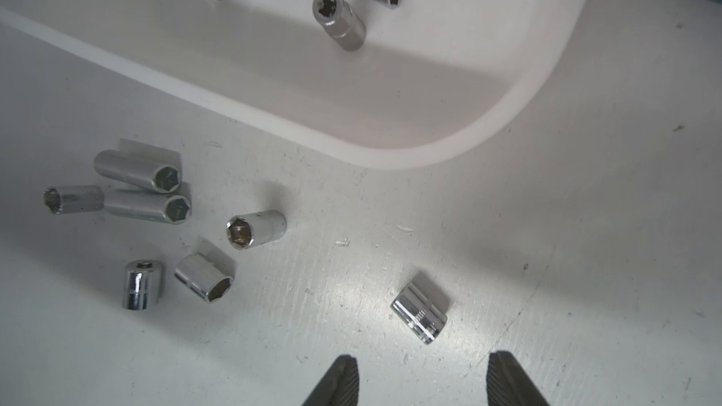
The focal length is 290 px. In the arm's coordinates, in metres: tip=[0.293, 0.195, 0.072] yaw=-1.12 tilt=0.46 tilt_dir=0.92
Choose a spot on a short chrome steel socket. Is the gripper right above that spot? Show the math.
Short chrome steel socket: pixel (419, 314)
Spot straight below the gripper: (430, 293)
Error right in the image ≈ -0.006 m
Error up in the image ≈ -0.009 m
Image right, in the arm's axes = (cos(yaw), sin(yaw)) = (cos(-1.12), sin(-1.12)) = (0.436, -0.900)
Image up, in the arm's axes = (-sin(yaw), cos(yaw)) = (0.900, 0.436)
Move = error right × image right + error up × image up = -0.006 × (0.436, -0.900) + (-0.009) × (0.900, 0.436) = (-0.011, 0.001) m
Goal = tip + move = (0.293, 0.195) + (-0.011, 0.001) = (0.282, 0.196) m
Length of the move = √((-0.011)² + 0.001²) = 0.011 m
Lined up (within 0.02 m)? 0.011 < 0.02, so yes
